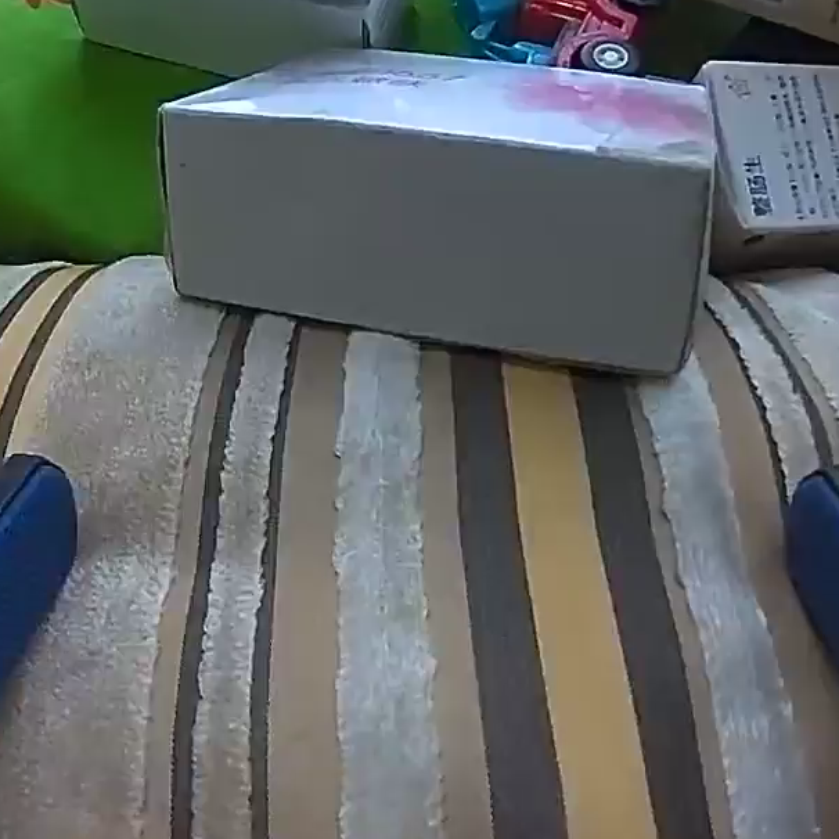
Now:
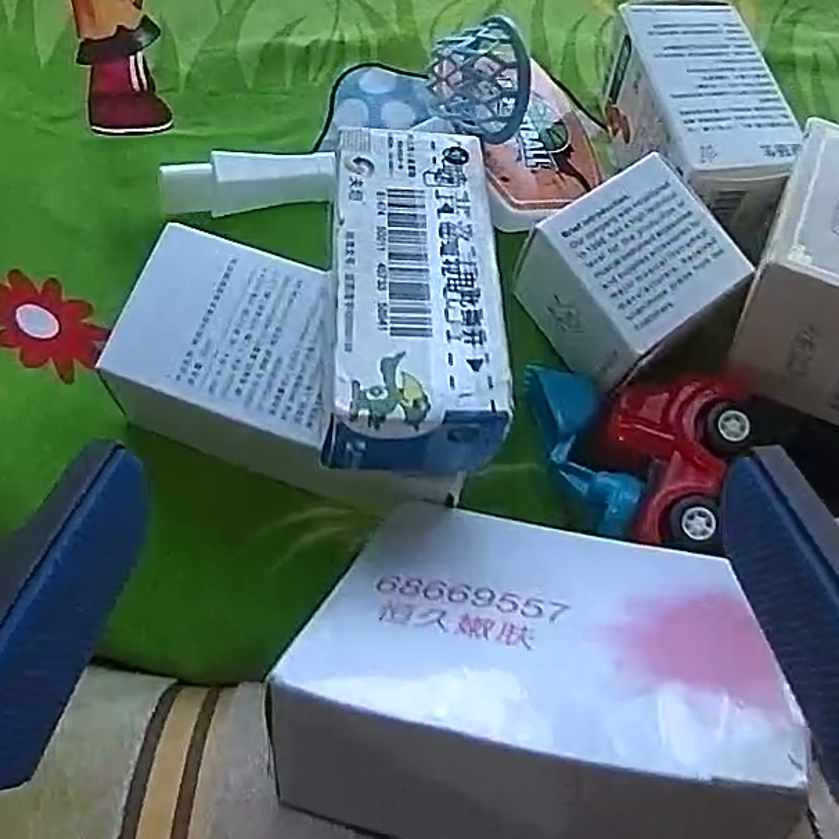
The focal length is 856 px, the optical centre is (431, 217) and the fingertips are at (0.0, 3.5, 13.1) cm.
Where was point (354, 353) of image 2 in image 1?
out of view
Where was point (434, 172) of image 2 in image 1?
out of view
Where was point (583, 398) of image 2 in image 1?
out of view
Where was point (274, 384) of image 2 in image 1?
out of view
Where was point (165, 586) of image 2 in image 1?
[101, 170]
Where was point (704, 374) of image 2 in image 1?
out of view
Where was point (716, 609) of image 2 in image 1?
[619, 89]
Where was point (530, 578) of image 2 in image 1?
[433, 67]
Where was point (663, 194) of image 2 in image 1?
out of view
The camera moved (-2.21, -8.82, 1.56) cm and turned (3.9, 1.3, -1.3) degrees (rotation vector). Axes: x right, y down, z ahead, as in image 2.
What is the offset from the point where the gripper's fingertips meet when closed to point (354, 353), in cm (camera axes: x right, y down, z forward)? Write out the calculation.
Match in image 1: out of view, so can't triangulate
Depth by eye ≈ 15.5 cm
Right of the camera = (x - centre x) * depth / focal length = (354 - 431) * 15.5 / 856 = -1.4 cm
Down from the camera = (y - centre y) * depth / focal length = (353 - 217) * 15.5 / 856 = 2.5 cm
From the fingertips = (right, down, depth) - fingertips = (-1.4, 2.5, 15.5) - (0.0, 3.5, 13.1) = (-1.4, -1.0, 2.4) cm
Is that point where the fingertips would close? no
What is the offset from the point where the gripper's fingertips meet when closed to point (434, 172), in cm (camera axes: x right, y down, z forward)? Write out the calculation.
Match in image 1: out of view, so can't triangulate
Depth by eye ≈ 18.7 cm
Right of the camera = (x - centre x) * depth / focal length = (434 - 431) * 18.7 / 856 = 0.1 cm
Down from the camera = (y - centre y) * depth / focal length = (172 - 217) * 18.7 / 856 = -1.0 cm
From the fingertips = (right, down, depth) - fingertips = (0.1, -1.0, 18.7) - (0.0, 3.5, 13.1) = (0.1, -4.5, 5.6) cm
Is that point where the fingertips would close? no
